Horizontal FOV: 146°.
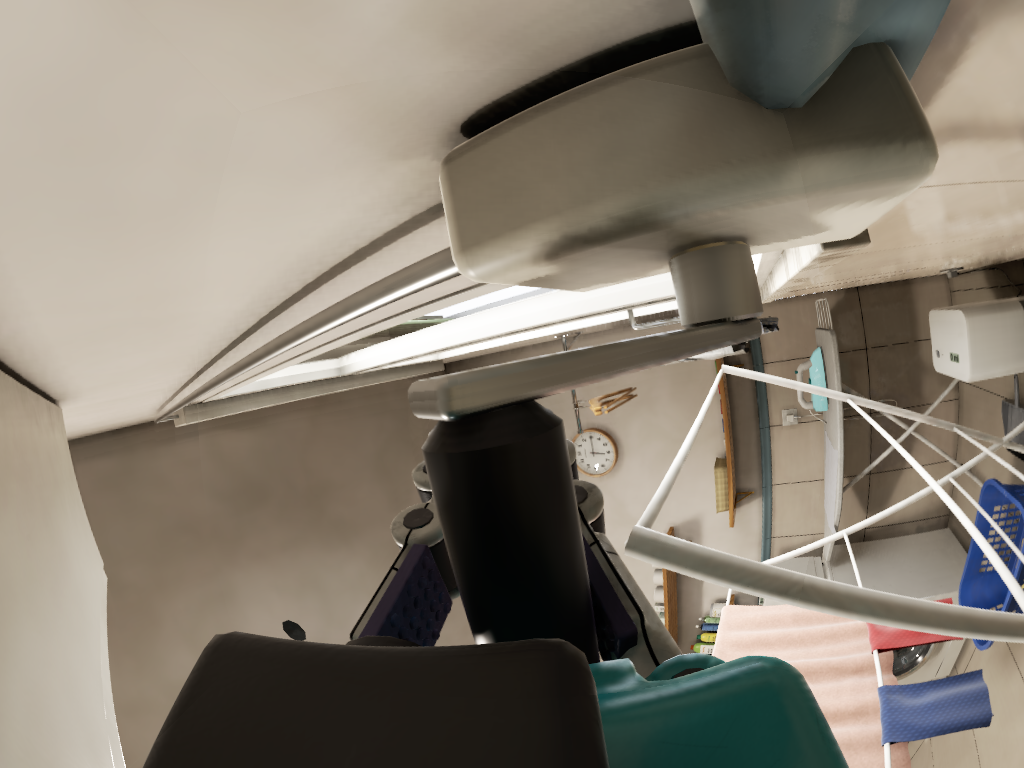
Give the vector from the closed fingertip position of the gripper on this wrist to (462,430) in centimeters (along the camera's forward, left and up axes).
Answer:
(-9.5, 0.3, 1.4)

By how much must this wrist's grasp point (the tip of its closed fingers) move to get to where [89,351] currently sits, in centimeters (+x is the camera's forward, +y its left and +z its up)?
(1.0, 27.6, 4.2)

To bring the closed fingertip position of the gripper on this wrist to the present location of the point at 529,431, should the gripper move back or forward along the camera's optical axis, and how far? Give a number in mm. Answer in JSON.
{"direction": "back", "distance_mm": 96}

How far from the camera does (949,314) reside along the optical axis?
2.220 feet

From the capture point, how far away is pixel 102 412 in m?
0.47

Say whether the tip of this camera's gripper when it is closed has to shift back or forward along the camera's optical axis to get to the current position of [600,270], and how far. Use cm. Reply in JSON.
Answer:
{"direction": "back", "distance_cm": 3.7}

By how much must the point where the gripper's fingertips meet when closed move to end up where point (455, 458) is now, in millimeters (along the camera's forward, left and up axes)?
(-97, 4, 11)

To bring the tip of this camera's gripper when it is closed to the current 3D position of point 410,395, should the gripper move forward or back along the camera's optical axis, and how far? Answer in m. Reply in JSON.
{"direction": "back", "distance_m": 0.089}

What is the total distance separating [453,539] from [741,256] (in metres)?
0.09

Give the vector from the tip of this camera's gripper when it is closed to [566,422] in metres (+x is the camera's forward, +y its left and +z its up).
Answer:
(2.293, -0.339, -0.216)

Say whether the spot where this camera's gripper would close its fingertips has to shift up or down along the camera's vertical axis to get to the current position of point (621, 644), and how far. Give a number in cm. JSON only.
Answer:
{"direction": "down", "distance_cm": 2.2}

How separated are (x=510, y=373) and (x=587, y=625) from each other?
0.142 ft

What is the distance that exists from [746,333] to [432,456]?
0.08m

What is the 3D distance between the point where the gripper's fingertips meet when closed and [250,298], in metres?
0.17

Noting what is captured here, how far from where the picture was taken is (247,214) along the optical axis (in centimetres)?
10.3

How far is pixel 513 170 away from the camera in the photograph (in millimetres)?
82

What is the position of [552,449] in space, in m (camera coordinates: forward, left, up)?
(0.054, -0.006, -0.009)

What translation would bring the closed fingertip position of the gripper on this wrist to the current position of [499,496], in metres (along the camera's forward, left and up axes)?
(-0.098, -0.002, 0.006)

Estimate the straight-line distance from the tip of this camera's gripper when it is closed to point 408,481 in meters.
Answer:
2.50

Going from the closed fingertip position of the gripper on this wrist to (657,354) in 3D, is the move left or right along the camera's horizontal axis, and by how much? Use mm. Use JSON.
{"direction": "right", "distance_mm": 30}
